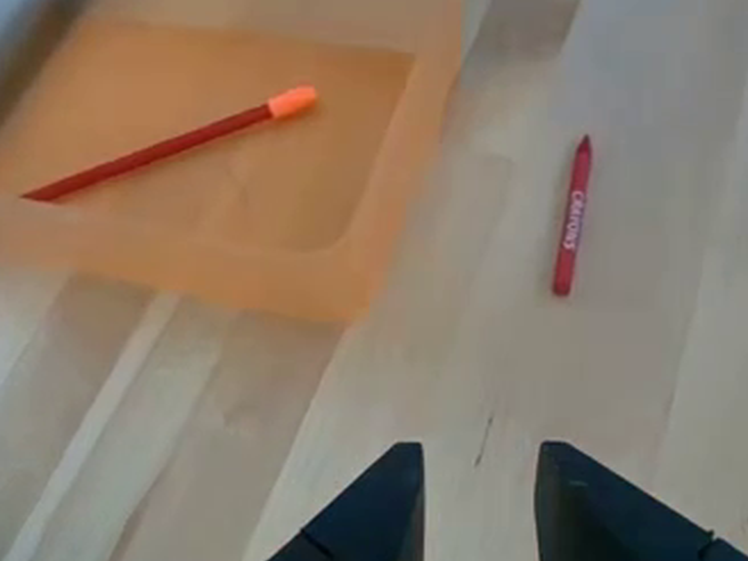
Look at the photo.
fingertips → the red pencil at pixel (575, 208) - 25.3 cm
the orange translucent plastic bin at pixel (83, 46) horizontal offset from tool tip - 20.4 cm to the left
the orange translucent plastic bin vert. offset from the gripper's centerline, wrist cam - 8.2 cm up
the orange translucent plastic bin approach depth from fingertips - 36.9 cm
